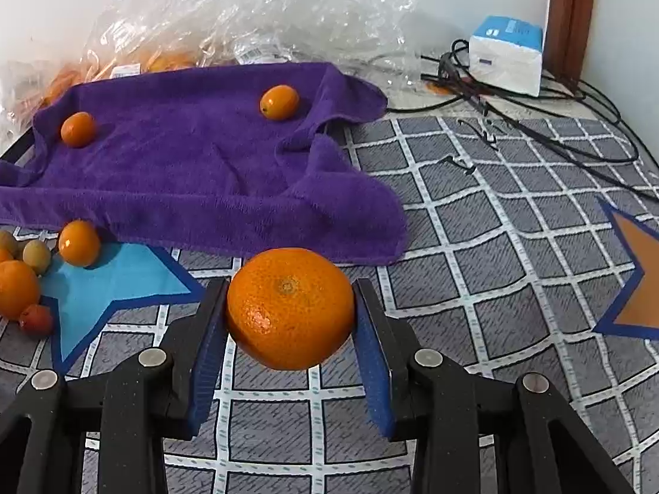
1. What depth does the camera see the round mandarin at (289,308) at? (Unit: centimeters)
roughly 9.6 cm
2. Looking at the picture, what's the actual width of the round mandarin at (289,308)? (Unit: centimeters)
roughly 3.7 cm
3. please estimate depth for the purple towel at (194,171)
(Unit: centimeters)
roughly 28.3 cm
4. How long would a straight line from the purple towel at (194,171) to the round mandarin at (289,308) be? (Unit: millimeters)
roughly 207 mm
